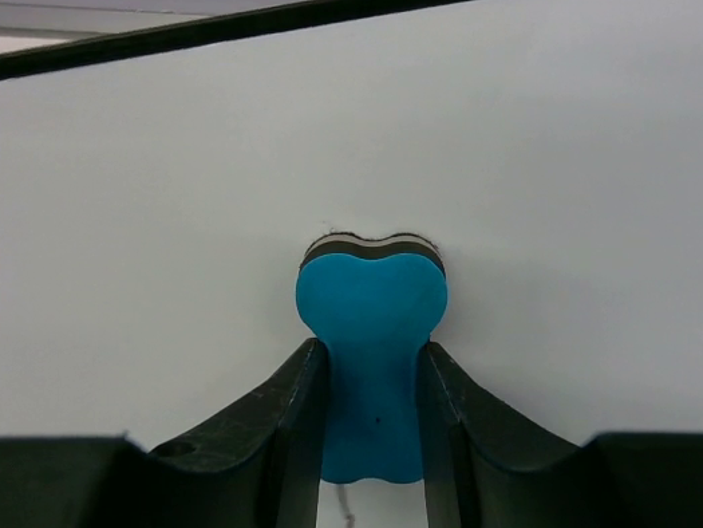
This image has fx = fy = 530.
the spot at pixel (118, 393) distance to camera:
16.8 cm.
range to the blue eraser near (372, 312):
13.6 cm.
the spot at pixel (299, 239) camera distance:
15.2 cm.
